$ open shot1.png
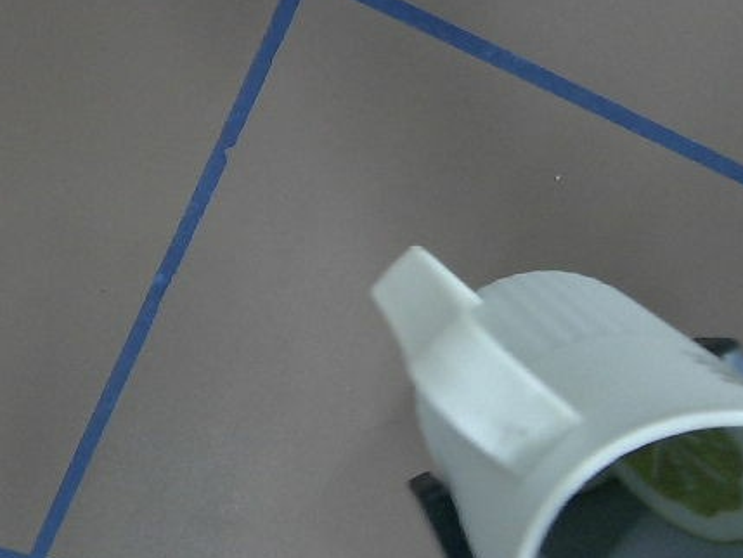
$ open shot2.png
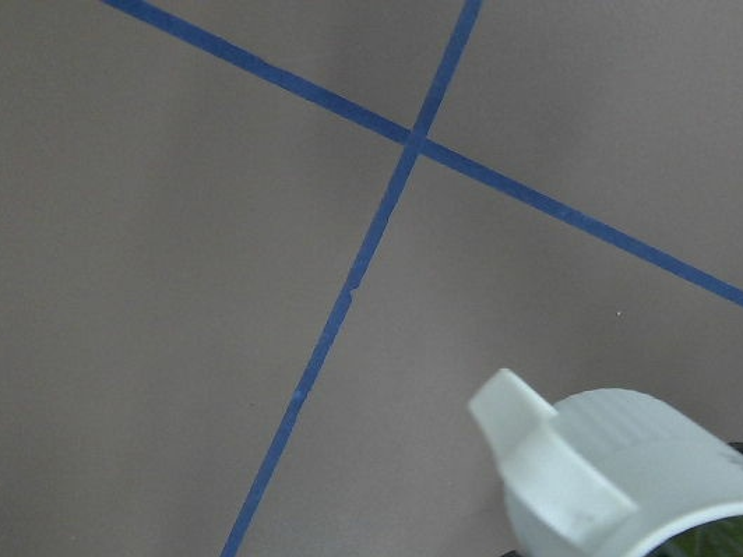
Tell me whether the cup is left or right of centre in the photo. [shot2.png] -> right
